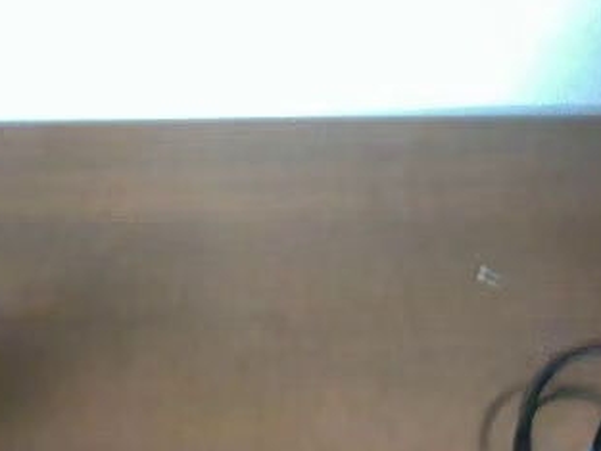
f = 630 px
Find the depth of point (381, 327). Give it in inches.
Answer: approximately 20.2 in
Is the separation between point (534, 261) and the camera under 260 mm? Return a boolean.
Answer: false
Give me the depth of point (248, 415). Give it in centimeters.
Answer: approximately 46.2 cm
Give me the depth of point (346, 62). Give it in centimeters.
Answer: approximately 63.9 cm
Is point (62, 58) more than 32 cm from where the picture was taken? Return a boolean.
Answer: true
